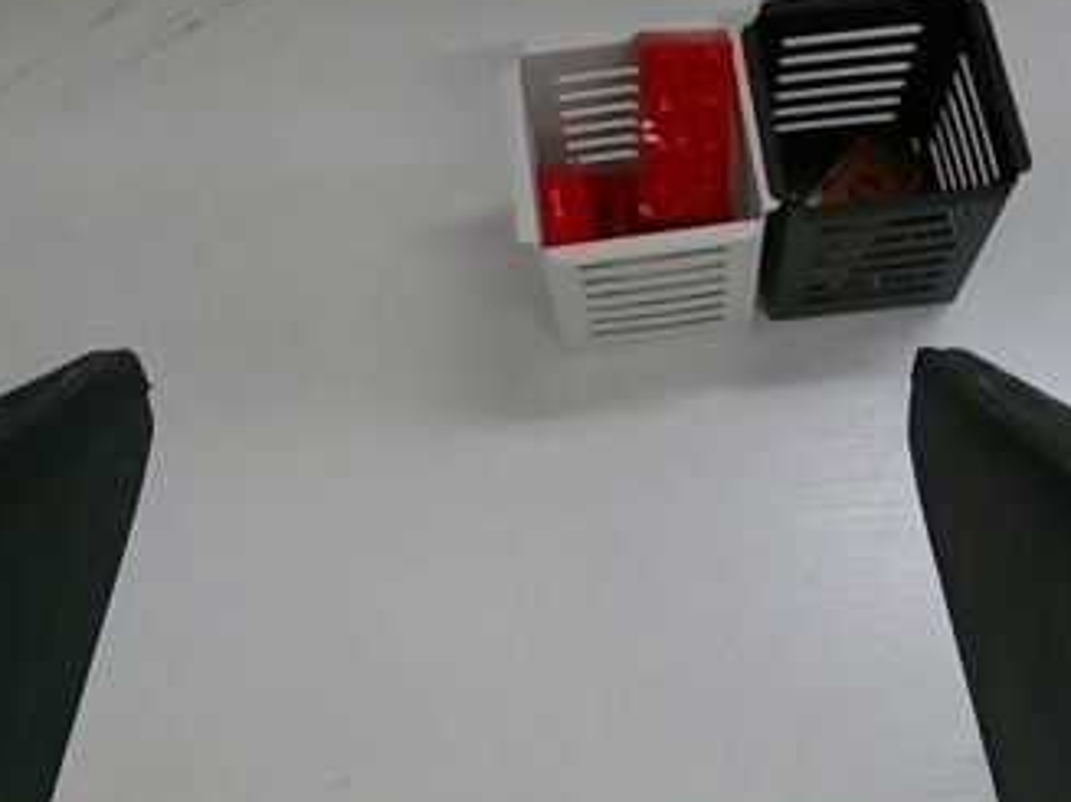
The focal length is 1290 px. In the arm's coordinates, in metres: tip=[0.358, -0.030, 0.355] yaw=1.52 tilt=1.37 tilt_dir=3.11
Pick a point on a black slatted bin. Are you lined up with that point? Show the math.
Black slatted bin: at (892, 67)
Going straight down, the gripper lands at: (629, 727)
Offset right in the picture ≈ 0.108 m
Offset up in the picture ≈ 0.225 m
Picture right, in the arm's axes = (cos(yaw), sin(yaw)) = (cos(1.52), sin(1.52)) = (0.051, 0.999)
Picture up, in the arm's axes = (-sin(yaw), cos(yaw)) = (-0.999, 0.051)
Move = offset right × picture right + offset up × picture up = 0.108 × (0.051, 0.999) + 0.225 × (-0.999, 0.051) = (-0.219, 0.119) m
New position = tip + move = (0.358, -0.030) + (-0.219, 0.119) = (0.139, 0.089) m
Distance to move = √((-0.219)² + 0.119²) = 0.249 m
Lined up (within 0.02 m)? 0.249 ≥ 0.02, so no
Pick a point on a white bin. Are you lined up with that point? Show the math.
White bin: at (571, 93)
Going straight down, the gripper lands at: (629, 727)
Offset right in the picture ≈ -0.013 m
Offset up in the picture ≈ 0.210 m
Picture right, in the arm's axes = (cos(yaw), sin(yaw)) = (cos(1.52), sin(1.52)) = (0.051, 0.999)
Picture up, in the arm's axes = (-sin(yaw), cos(yaw)) = (-0.999, 0.051)
Move = offset right × picture right + offset up × picture up = -0.013 × (0.051, 0.999) + 0.210 × (-0.999, 0.051) = (-0.210, -0.002) m
New position = tip + move = (0.358, -0.030) + (-0.210, -0.002) = (0.148, -0.032) m
Distance to move = √((-0.210)² + (-0.002)²) = 0.210 m
Lined up (within 0.02 m)? 0.210 ≥ 0.02, so no
